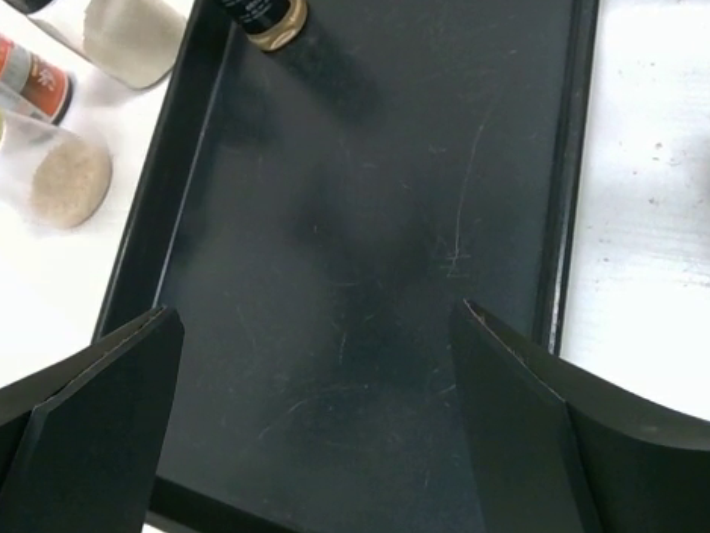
the black-capped shaker at pixel 127,8 distance from lens ... 35 centimeters
farther item, pixel 391,14 vs pixel 58,53 ... Pixel 58,53
farthest of pixel 707,187 and pixel 68,421 ... Pixel 707,187
